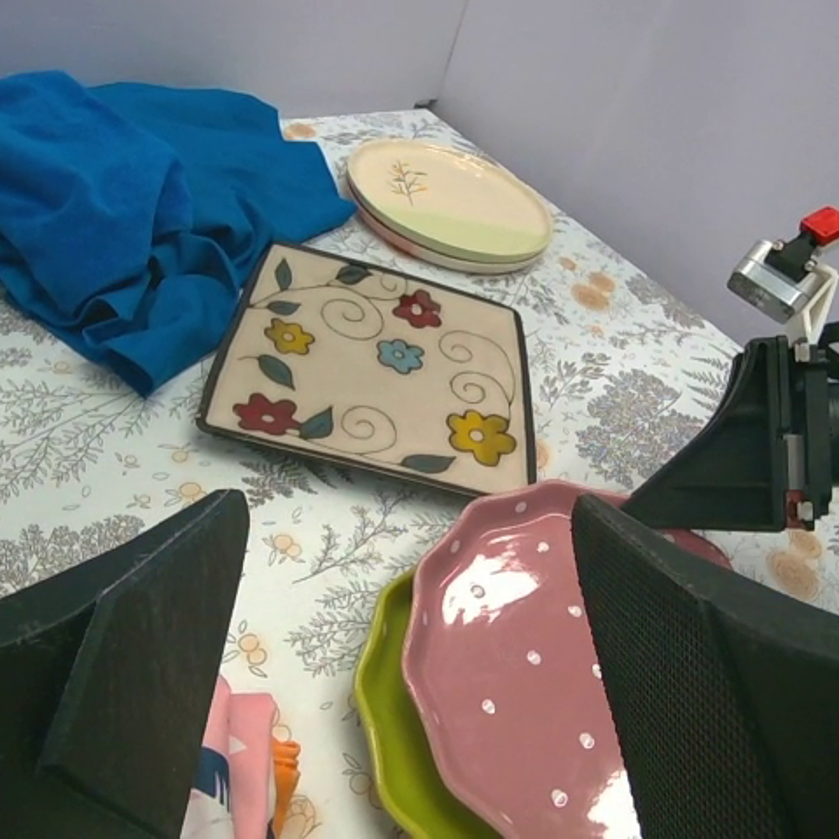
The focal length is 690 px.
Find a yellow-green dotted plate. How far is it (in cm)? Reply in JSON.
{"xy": [453, 201], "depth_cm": 66.8}
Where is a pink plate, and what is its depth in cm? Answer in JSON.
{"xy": [500, 668], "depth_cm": 32.6}
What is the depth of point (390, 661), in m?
0.326
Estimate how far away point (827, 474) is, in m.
0.327
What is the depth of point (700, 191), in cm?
69.8
